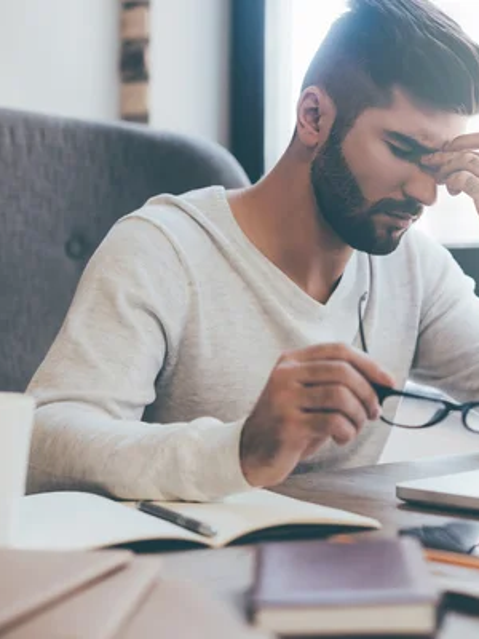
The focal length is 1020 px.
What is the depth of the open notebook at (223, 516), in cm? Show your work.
Opposite edges: (17, 525), (377, 520)
Actual size parallel to the image plane ≈ 28.3 cm
Size in the image = sqrt((377 - 17)^2 + (525 - 520)^2) = 360 px
Distance from the camera = focal length * actual size / size in the image = 1020 * 28.3 / 360 = 80.2 cm
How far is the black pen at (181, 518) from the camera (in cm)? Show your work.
Opposite edges: (138, 503), (216, 534)
Actual size parallel to the image plane ≈ 6.7 cm
Size in the image = sqrt((216 - 138)^2 + (534 - 503)^2) = 84 px
Distance from the camera = focal length * actual size / size in the image = 1020 * 6.7 / 84 = 81.4 cm
